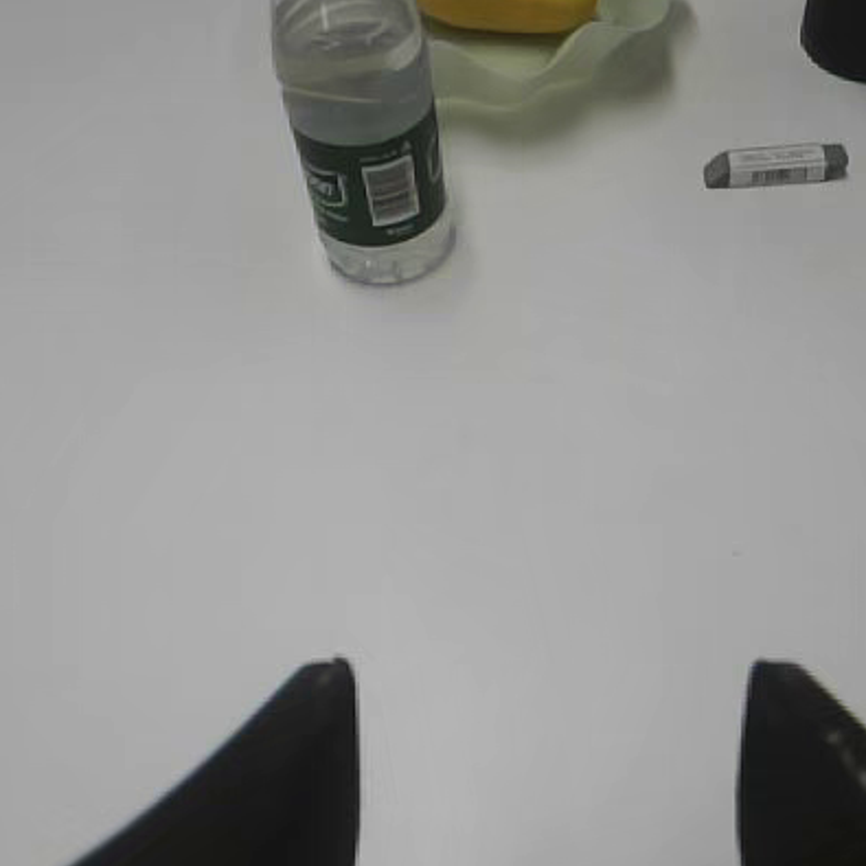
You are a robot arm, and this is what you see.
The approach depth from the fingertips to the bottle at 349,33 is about 32.9 cm.
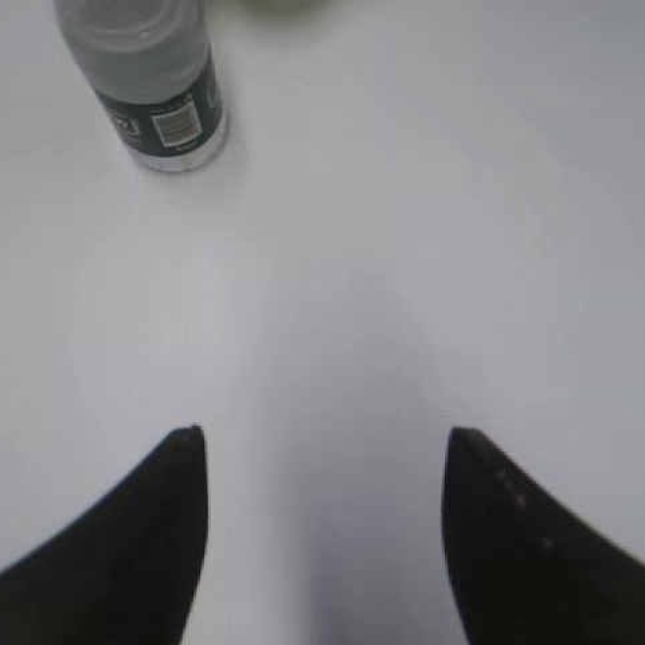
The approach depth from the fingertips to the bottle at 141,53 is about 19.0 cm.
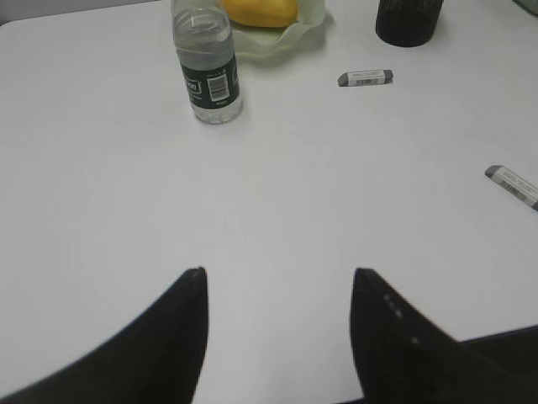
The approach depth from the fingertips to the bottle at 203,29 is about 33.0 cm.
